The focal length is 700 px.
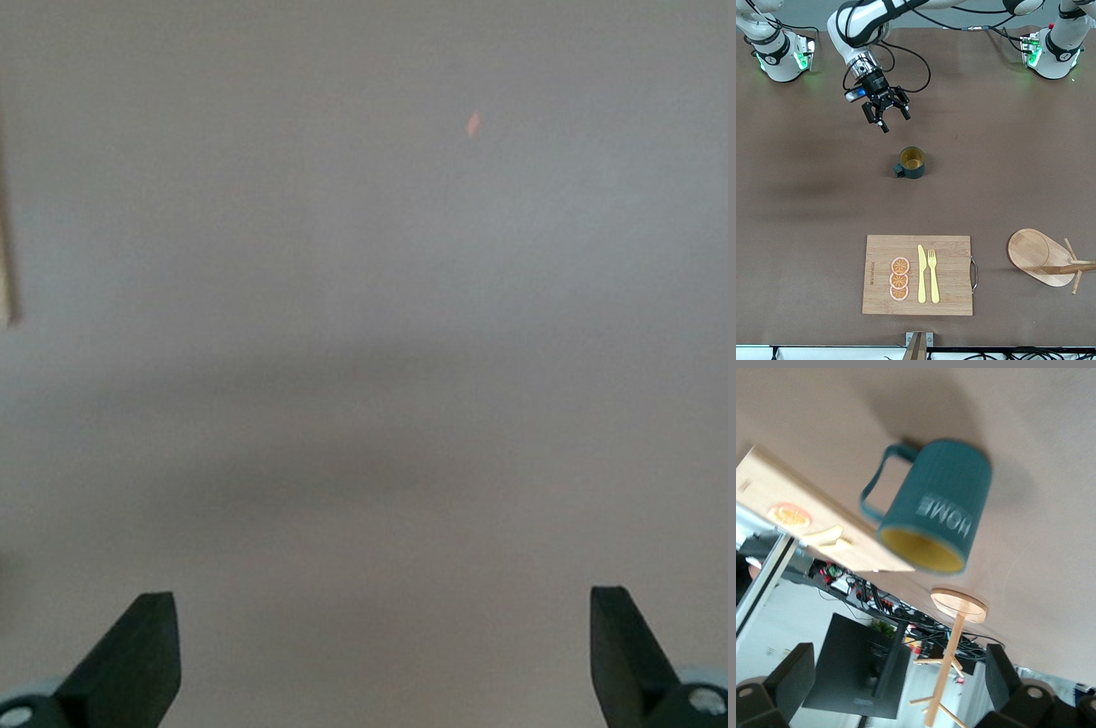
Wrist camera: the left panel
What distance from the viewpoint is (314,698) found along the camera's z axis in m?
0.650

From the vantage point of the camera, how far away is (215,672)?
661 millimetres

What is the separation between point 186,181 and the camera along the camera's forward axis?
60.0cm

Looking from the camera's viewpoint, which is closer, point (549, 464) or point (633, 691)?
point (633, 691)

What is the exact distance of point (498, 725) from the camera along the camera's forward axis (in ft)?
2.057

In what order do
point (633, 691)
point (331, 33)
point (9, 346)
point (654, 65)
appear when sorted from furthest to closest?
1. point (9, 346)
2. point (331, 33)
3. point (654, 65)
4. point (633, 691)

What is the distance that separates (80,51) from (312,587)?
49.8 cm

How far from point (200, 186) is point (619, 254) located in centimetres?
35.3

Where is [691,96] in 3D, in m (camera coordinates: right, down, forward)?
(0.260, -0.213, 0.528)

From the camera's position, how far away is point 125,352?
630 millimetres

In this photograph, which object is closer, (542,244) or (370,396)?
(542,244)

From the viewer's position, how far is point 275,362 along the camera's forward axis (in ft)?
2.003

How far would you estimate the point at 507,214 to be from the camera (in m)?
0.563

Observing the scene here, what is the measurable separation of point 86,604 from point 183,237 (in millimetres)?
347

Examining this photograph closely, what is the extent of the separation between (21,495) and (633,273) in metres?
0.573

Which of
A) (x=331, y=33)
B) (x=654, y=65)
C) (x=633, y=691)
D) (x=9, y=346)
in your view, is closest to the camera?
(x=633, y=691)

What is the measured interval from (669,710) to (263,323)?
1.738ft

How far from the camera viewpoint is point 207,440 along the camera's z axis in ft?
2.067

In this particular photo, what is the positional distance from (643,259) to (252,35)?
36.8 cm

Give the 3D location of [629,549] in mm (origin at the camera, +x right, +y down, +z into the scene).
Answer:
(228, 160, 587)

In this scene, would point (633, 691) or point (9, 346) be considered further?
point (9, 346)

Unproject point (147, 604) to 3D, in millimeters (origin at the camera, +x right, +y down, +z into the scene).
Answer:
(-45, 50, 151)

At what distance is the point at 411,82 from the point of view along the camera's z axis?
560mm
